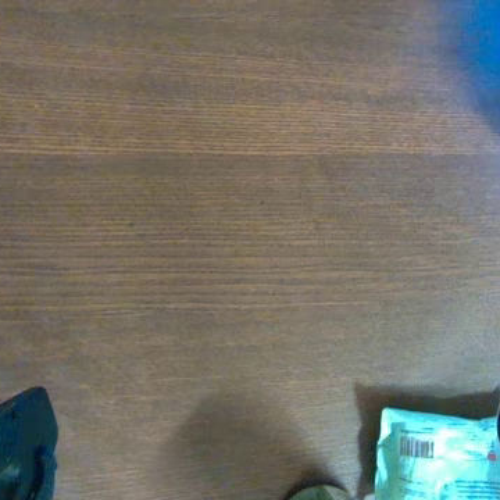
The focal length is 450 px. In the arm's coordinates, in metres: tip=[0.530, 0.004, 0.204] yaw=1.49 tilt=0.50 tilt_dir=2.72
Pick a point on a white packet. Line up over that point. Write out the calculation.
White packet: pixel (440, 459)
Spot straight below the gripper: (222, 303)
Error right in the picture: about 0.147 m
Error up in the picture: about -0.105 m
Picture right, in the arm's axes = (cos(yaw), sin(yaw)) = (cos(1.49), sin(1.49)) = (0.081, 0.997)
Picture up, in the arm's axes = (-sin(yaw), cos(yaw)) = (-0.997, 0.081)
Move = error right * picture right + error up * picture up = 0.147 * (0.081, 0.997) + (-0.105) * (-0.997, 0.081) = (0.117, 0.138) m
Goal = tip + move = (0.530, 0.004) + (0.117, 0.138) = (0.647, 0.142) m
Distance to move = sqrt(0.117^2 + 0.138^2) = 0.181 m
Lined up already (within 0.02 m)? 0.181 >= 0.02, so no
